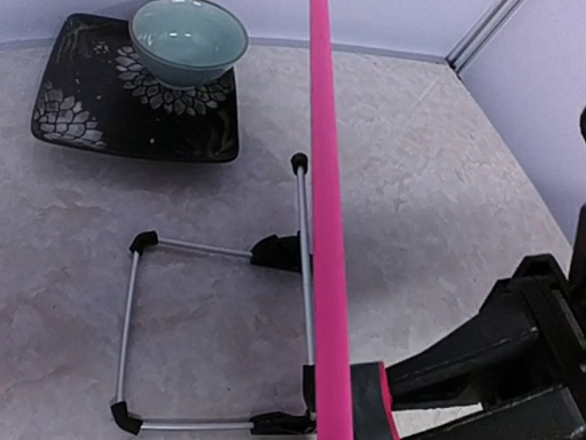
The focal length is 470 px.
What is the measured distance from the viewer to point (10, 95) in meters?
0.392

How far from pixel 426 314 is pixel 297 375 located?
159 millimetres

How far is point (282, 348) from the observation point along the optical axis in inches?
14.58

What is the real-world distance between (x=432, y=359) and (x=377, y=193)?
37.0 cm

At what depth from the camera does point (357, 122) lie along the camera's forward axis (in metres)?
0.578

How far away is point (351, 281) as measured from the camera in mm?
436

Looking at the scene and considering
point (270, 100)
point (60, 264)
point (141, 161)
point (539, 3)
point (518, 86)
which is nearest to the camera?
point (60, 264)

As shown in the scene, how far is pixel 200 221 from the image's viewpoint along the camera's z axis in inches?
16.01

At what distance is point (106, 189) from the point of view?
0.385 m

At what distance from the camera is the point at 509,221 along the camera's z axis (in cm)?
60.6

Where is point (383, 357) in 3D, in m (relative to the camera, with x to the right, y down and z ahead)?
(0.079, 0.122, 0.402)

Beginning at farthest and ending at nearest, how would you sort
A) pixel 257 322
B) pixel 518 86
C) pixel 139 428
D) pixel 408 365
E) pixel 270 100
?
pixel 518 86 → pixel 270 100 → pixel 257 322 → pixel 139 428 → pixel 408 365

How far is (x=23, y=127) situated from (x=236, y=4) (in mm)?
307

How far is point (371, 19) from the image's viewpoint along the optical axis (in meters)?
0.676

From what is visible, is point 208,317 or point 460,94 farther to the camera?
point 460,94

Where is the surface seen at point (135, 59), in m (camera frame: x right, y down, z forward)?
(-0.170, -0.172, 0.470)

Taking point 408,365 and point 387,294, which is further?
point 387,294

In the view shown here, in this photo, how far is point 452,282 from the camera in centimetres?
49.1

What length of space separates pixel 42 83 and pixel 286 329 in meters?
0.315

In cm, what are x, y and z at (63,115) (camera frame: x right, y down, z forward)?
(-20.8, -9.5, 38.8)

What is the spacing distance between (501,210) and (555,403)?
519mm

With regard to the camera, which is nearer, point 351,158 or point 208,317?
point 208,317

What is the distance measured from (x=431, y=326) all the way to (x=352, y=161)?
0.206 m
